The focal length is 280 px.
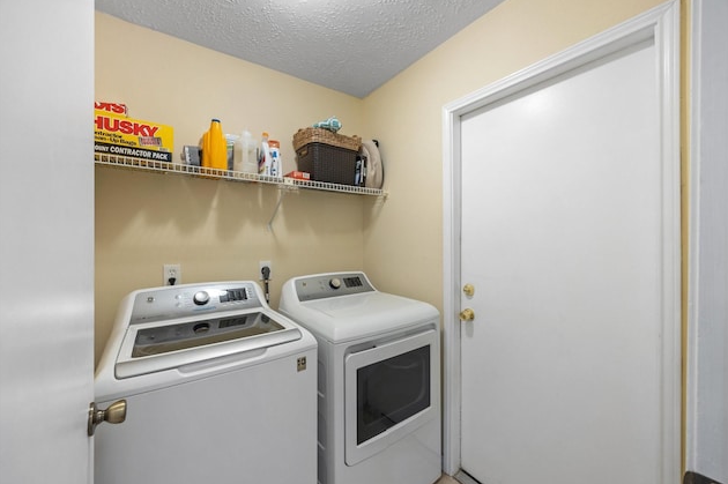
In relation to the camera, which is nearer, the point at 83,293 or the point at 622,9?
the point at 83,293

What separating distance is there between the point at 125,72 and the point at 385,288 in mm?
2056

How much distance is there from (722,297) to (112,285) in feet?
7.66

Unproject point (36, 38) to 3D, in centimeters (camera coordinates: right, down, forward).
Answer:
(-39, -24, 34)

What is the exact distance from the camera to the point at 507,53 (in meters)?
1.42

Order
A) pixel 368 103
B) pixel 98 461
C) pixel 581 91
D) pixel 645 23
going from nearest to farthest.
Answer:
pixel 98 461 < pixel 645 23 < pixel 581 91 < pixel 368 103

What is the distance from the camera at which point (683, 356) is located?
956mm

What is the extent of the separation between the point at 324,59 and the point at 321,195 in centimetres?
91

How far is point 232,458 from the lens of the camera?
3.34ft

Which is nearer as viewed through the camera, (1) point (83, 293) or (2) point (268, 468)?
(1) point (83, 293)

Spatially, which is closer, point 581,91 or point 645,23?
point 645,23

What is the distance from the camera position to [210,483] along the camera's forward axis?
977 millimetres

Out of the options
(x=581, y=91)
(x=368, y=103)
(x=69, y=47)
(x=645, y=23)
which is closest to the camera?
(x=69, y=47)

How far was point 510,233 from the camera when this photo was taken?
1497 mm

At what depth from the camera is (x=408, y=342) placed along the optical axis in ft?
4.87

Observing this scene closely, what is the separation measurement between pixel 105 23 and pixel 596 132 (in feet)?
8.08

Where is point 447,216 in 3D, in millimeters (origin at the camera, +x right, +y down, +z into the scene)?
(503, -151, 1704)

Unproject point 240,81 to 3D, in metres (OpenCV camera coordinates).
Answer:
(-0.81, -1.06, 1.87)

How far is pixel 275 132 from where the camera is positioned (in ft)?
6.54

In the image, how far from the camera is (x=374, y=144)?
2170 millimetres

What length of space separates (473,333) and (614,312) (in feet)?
2.25

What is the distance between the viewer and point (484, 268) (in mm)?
1615

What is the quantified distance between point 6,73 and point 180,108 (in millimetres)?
1716
